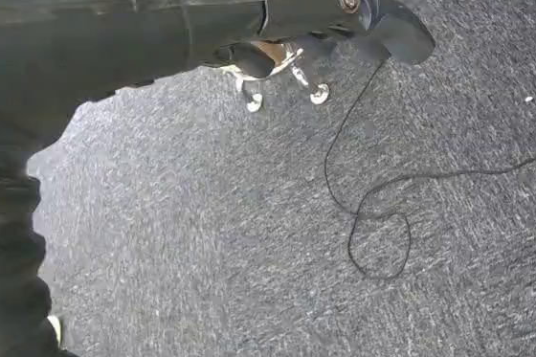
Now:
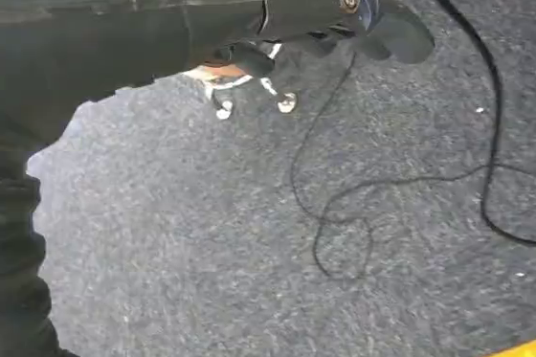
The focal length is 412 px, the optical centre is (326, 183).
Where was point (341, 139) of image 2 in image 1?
[376, 131]
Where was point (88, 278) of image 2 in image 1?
[120, 271]
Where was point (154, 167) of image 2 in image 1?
[184, 160]
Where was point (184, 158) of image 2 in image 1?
[214, 151]
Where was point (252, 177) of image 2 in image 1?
[283, 171]
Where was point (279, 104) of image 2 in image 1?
[312, 96]
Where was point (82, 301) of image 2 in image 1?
[115, 294]
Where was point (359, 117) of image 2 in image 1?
[395, 108]
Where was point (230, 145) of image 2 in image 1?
[260, 139]
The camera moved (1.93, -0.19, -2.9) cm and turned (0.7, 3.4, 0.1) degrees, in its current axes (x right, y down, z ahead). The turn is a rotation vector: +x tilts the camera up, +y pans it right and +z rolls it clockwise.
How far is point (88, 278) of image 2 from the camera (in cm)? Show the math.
In image 1: (120, 271)
Lens distortion: small
Without the rotation = (120, 271) rotated by (-0.7, -3.4, -0.1) degrees = (88, 280)
Parallax in y = 280 - 278 = 2 px, too small to triangulate
Depth ≈ 111.4 cm
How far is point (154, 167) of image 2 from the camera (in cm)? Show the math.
In image 1: (184, 160)
Lens distortion: small
Without the rotation = (184, 160) rotated by (-0.7, -3.4, -0.1) degrees = (156, 165)
Parallax in x = 156 - 154 = 2 px, too small to triangulate
Depth ≈ 110.8 cm
